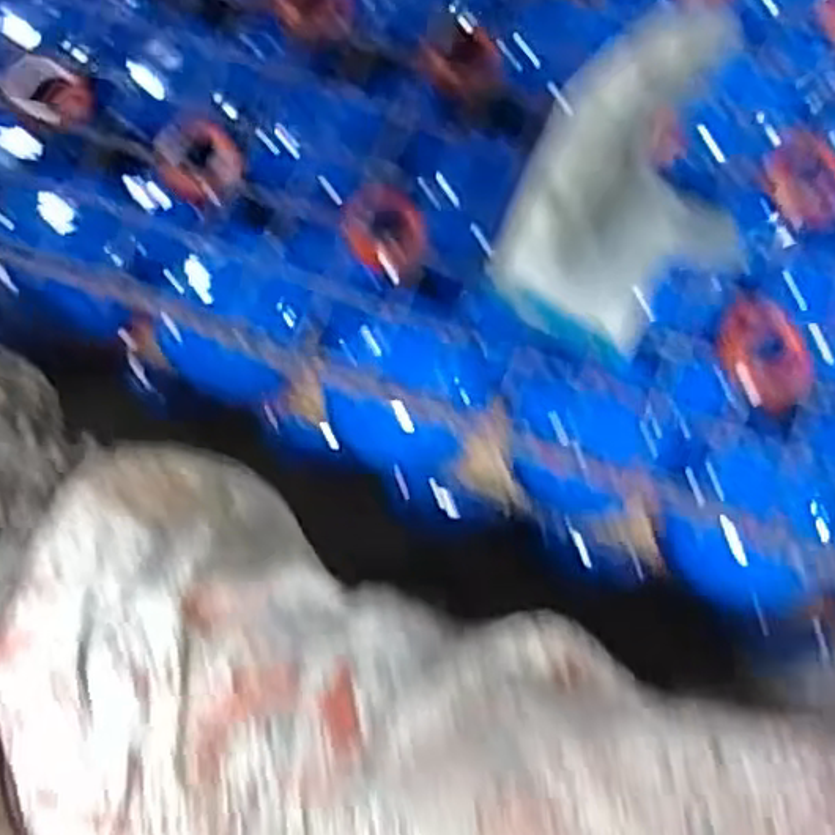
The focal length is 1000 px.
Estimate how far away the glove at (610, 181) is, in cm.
50.8
